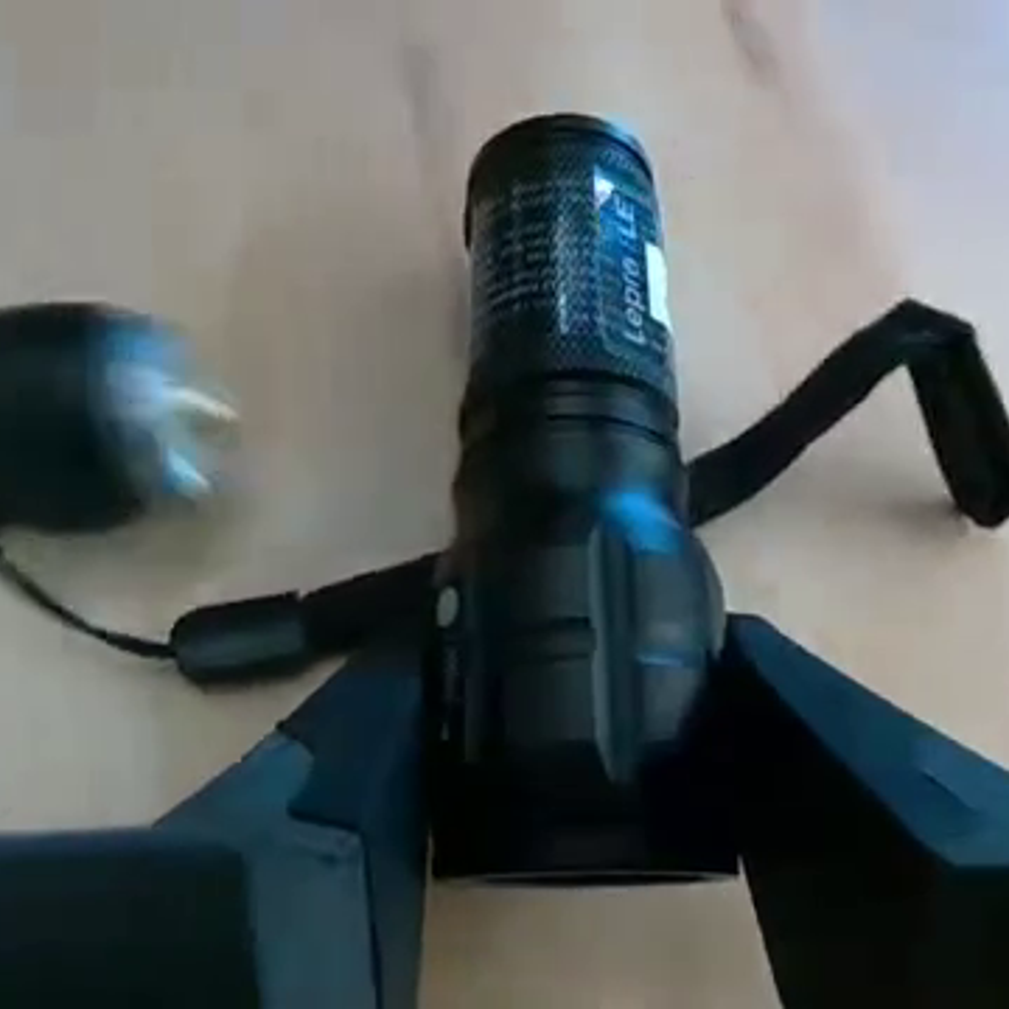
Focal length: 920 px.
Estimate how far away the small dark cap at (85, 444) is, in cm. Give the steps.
Real span ≈ 2.7 cm
Edges: (85, 304), (85, 531)
Apparent span = 531 - 304 = 227 px
Distance = focal length × real span / apparent span = 920 × 2.7 / 227 = 10.9 cm
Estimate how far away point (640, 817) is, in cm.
8.1
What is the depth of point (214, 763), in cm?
10.7
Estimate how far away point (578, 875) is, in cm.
8.4
